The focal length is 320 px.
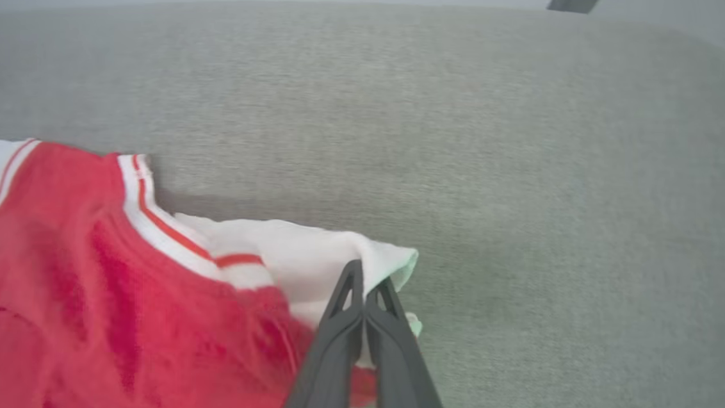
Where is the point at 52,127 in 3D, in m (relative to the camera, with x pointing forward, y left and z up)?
(0.218, 0.216, 0.054)

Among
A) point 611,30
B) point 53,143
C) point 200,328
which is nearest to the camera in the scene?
point 200,328

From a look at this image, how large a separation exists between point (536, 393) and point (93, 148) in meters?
0.314

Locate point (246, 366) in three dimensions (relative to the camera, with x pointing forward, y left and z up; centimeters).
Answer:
(15.3, 5.9, -8.3)

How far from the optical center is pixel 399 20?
0.864ft

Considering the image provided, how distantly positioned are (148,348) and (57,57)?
24.4cm

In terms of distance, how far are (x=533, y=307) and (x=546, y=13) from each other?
0.238m

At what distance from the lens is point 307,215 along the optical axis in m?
0.194

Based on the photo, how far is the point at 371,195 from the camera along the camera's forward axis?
0.201m

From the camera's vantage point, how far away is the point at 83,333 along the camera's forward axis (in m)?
0.158

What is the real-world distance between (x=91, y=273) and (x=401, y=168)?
0.190 meters

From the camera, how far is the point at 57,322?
15.9 centimetres

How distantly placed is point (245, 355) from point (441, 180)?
0.501 feet

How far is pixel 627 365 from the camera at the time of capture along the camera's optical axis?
16.9cm

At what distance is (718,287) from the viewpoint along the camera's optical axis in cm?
18.6

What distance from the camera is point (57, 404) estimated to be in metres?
0.149

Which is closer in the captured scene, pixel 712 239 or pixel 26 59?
pixel 712 239

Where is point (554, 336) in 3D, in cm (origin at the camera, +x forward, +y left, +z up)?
(17.4, -11.1, -7.6)

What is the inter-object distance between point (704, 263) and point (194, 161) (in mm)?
334

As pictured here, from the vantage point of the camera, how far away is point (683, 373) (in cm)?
16.9

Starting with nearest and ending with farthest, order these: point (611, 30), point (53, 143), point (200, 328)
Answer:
point (200, 328) < point (53, 143) < point (611, 30)

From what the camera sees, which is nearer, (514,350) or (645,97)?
(514,350)

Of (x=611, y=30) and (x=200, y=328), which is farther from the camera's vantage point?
(x=611, y=30)
